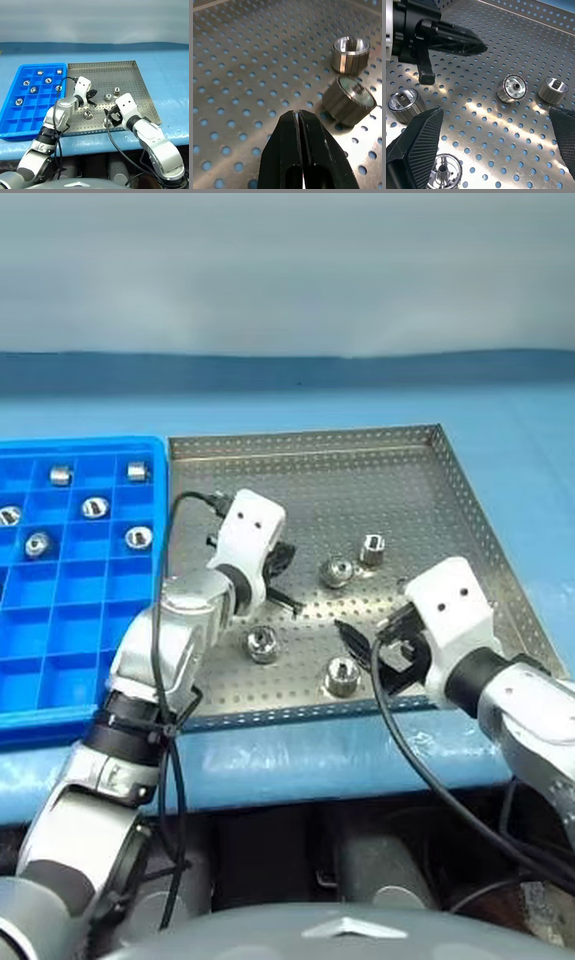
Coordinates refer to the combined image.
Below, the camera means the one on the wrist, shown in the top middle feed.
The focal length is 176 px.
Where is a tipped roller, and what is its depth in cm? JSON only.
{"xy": [350, 100], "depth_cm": 13.0}
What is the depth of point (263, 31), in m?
0.221
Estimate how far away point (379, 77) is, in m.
0.185
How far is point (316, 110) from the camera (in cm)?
15.5
